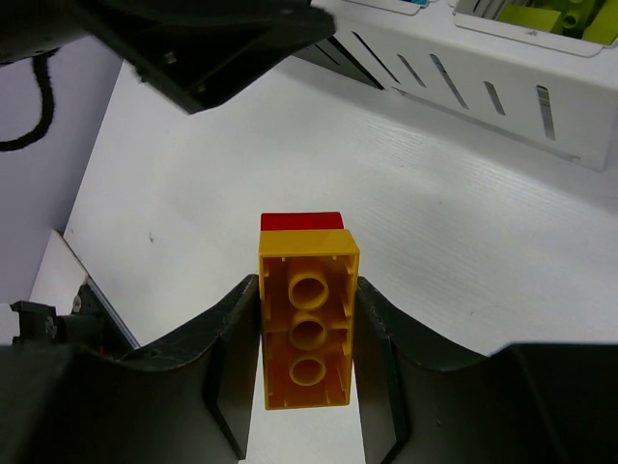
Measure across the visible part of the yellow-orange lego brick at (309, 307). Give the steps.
Real span ≈ 6.5 cm
Edge pixels: (308, 230), (311, 406)
Span in pixels = √((311 − 308)² + (406 − 230)²) = 176 px
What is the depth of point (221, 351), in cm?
7.9
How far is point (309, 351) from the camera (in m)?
0.135
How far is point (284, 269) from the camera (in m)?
0.126
